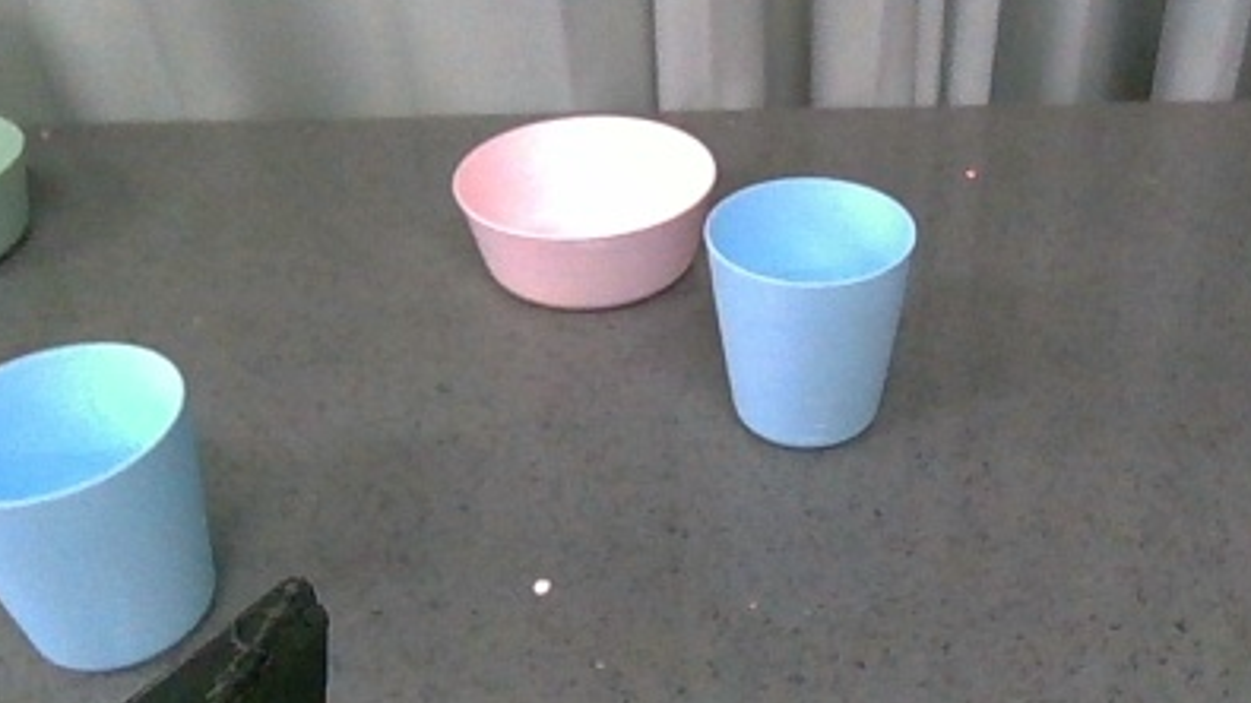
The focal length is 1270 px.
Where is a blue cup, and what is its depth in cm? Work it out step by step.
Location: (99, 581)
Edges: (0, 365), (192, 628)
Span in pixels = √((192 − 0)² + (628 − 365)²) = 326 px
Real span ≈ 10.2 cm
Distance from the camera = focal length × real span / span in pixels = 1270 × 10.2 / 326 = 39.7 cm
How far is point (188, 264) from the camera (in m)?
0.598
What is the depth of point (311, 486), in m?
0.464
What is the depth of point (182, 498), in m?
0.383
